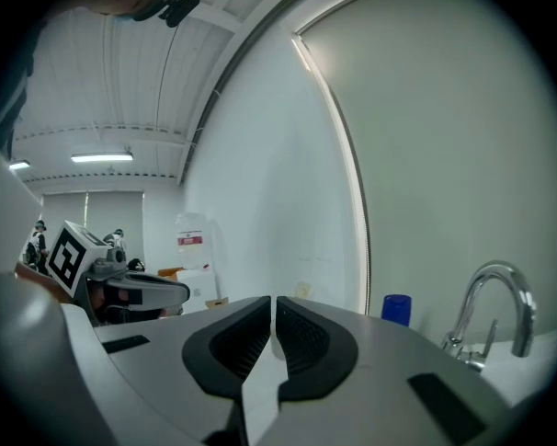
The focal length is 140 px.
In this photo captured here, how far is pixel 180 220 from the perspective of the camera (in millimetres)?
954

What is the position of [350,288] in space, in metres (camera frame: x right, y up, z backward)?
(0.186, -0.167, -0.316)

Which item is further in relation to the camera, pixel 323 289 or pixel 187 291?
pixel 323 289

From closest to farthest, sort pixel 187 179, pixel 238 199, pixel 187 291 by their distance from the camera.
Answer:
pixel 187 291
pixel 238 199
pixel 187 179

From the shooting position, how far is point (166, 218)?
119.55 inches

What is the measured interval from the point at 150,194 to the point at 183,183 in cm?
96.2

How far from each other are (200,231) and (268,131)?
2.887 ft

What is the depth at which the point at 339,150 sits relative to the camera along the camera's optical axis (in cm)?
39.1

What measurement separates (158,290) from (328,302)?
383 millimetres

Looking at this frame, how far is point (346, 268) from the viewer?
0.317 m

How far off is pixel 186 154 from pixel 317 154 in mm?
2891

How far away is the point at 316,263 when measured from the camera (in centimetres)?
37.9

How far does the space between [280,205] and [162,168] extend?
385.7cm

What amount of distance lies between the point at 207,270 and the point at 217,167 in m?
0.859

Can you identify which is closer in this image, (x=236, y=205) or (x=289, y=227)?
(x=289, y=227)

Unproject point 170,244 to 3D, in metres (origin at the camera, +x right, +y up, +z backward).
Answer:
(-2.771, -0.537, -3.004)

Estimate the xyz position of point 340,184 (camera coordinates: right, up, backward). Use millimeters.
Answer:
(163, 101, -342)

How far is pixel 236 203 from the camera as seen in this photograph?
764 millimetres

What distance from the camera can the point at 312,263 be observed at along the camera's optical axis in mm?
388

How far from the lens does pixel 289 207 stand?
46.3cm

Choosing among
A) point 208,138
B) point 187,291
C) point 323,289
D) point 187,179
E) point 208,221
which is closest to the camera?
point 187,291

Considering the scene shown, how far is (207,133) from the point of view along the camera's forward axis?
1.485 m
